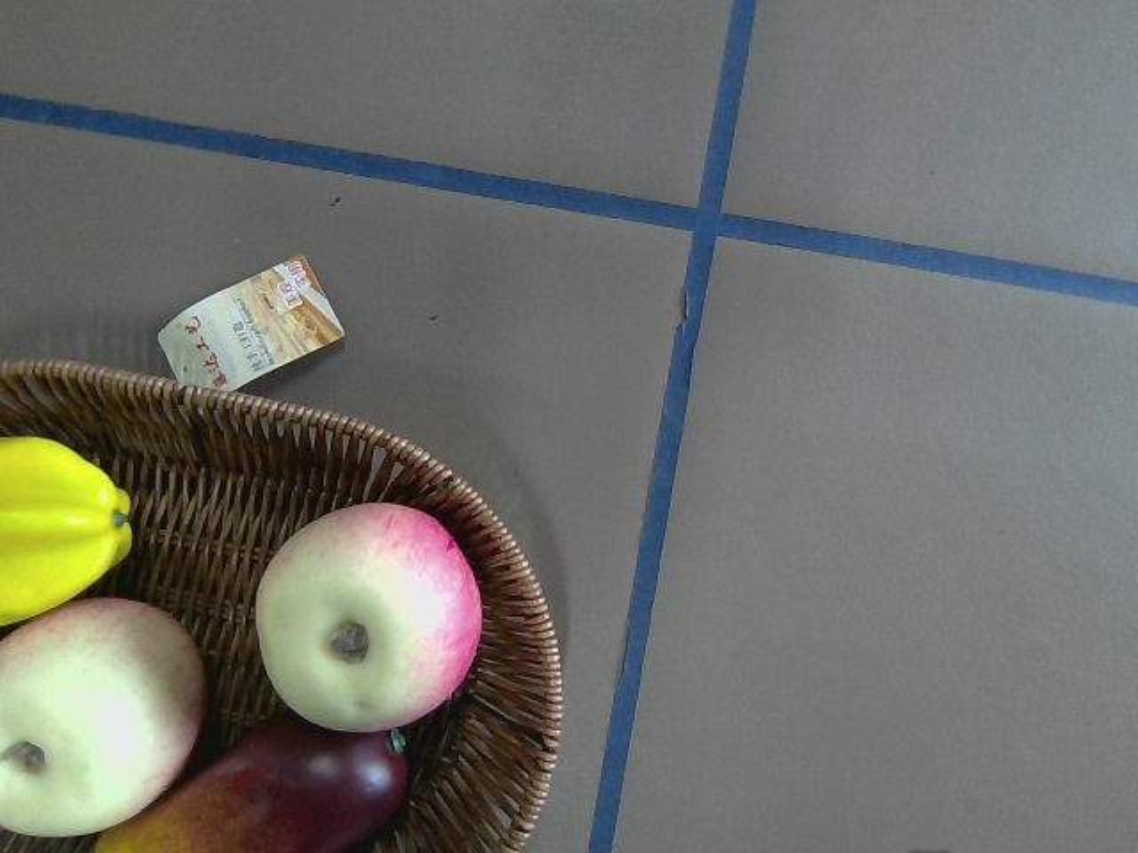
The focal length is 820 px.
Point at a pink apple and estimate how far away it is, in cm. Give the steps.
Position in the image: (368, 603)
Edge pixels: (258, 634), (479, 600)
Apparent span = √((479 − 258)² + (634 − 600)²) = 224 px
True span ≈ 7.6 cm
Distance from the camera = focal length × true span / apparent span = 820 × 7.6 / 224 = 27.8 cm
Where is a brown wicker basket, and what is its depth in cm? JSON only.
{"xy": [223, 471], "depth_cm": 34.0}
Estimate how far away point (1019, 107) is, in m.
0.35
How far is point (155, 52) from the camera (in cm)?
35.0
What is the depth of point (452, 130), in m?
0.35
